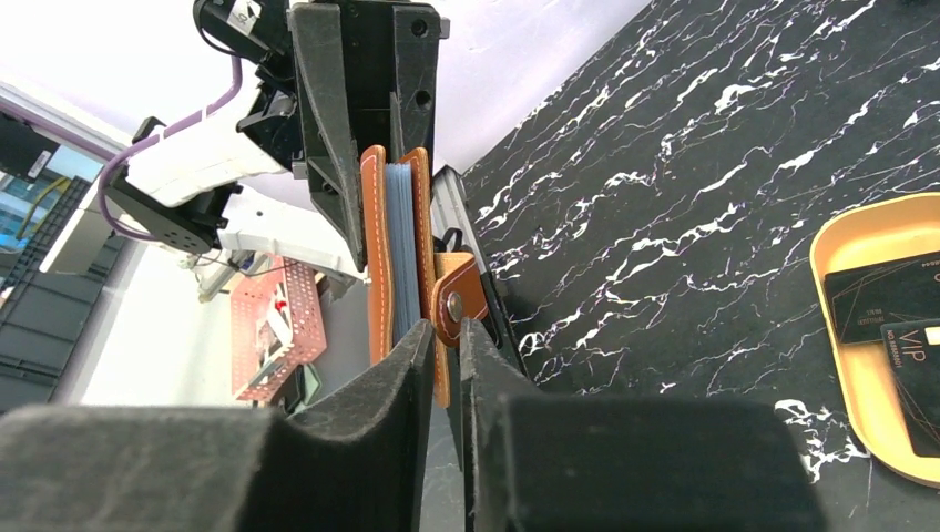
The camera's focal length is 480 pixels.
Measured only along the gripper's pointing direction, how far away from the fingertips is the tan tray seen at (886, 232)?
Options: 11.6 centimeters | 16.5 centimeters
16.5 centimeters

left or right for the tan tray seen at (886, 232)
Options: right | left
right

